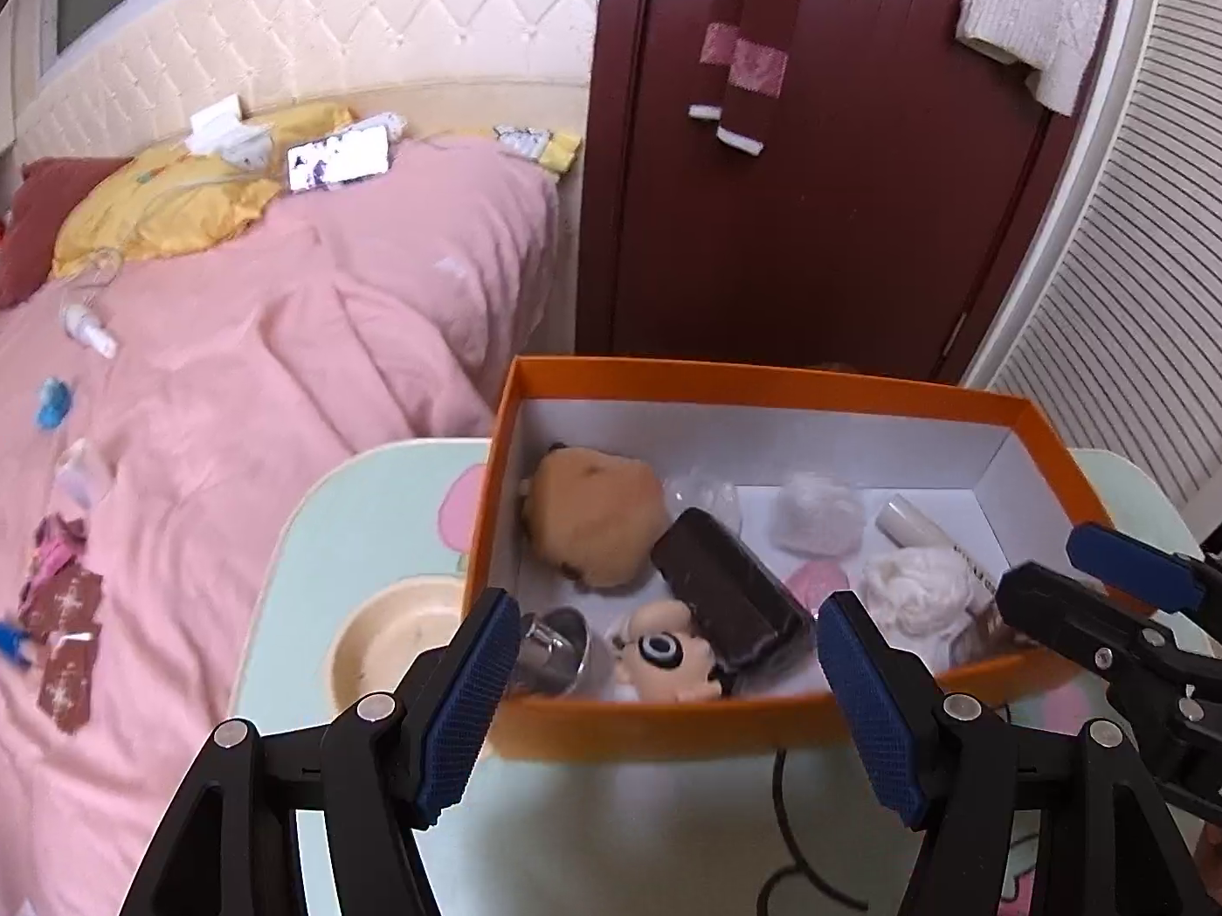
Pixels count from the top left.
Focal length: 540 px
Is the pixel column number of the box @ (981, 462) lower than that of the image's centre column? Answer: No.
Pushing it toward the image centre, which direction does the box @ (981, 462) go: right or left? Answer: Left.
